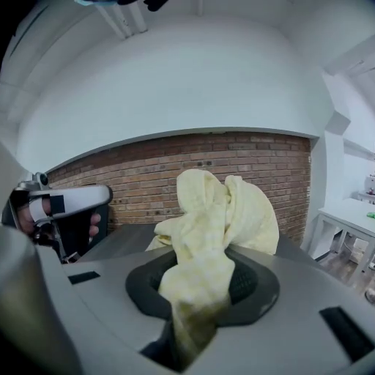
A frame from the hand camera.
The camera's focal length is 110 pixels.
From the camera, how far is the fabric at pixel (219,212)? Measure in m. ~0.094m
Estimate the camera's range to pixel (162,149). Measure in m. ~0.813m
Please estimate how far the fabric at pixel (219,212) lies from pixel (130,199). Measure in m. ~0.956m
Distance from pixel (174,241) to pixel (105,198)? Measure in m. ~0.109m
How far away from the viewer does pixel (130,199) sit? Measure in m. ~0.900m
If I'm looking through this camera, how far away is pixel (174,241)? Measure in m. ~0.092m
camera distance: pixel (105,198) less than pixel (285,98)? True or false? true
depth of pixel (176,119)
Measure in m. ~0.651m
